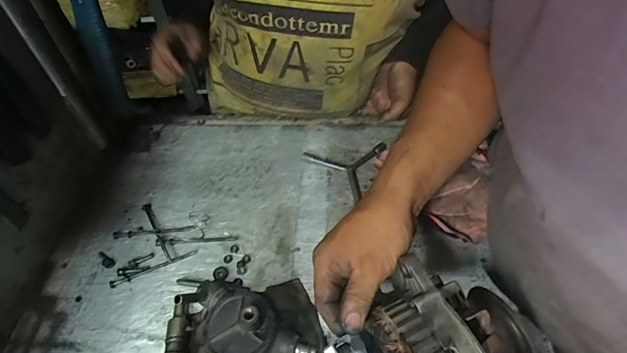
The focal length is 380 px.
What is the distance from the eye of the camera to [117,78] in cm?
50.4

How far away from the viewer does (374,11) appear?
47.6cm

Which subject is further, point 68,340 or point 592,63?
point 68,340

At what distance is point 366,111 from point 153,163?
1.134 ft

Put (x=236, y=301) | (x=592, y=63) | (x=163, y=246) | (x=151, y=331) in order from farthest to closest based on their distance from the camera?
(x=163, y=246), (x=151, y=331), (x=236, y=301), (x=592, y=63)

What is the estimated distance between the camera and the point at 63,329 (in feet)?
1.38

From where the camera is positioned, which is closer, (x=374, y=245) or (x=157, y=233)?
(x=374, y=245)

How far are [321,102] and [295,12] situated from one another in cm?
13.3

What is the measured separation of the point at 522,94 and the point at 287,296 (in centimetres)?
30.5

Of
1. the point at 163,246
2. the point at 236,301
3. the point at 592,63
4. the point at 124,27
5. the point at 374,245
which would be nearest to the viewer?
the point at 592,63

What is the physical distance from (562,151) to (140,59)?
4.382 ft

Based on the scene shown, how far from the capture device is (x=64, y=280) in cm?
45.4

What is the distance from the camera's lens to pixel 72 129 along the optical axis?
47.1 cm

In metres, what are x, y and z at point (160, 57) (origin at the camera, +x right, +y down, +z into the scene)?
(-0.199, -0.155, 0.496)

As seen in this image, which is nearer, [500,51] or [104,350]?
[500,51]

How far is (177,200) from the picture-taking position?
52.0 cm

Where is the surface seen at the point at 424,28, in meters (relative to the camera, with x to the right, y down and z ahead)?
(0.165, -0.220, 0.564)

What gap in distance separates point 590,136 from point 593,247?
3.13 inches

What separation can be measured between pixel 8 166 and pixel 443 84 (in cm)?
45.9

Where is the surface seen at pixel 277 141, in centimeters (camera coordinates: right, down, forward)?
(-5.6, -5.4, 58.5)

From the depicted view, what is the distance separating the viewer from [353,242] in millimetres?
336

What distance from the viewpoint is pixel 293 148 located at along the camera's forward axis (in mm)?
575

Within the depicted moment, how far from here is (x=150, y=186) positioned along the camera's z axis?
1.754 feet
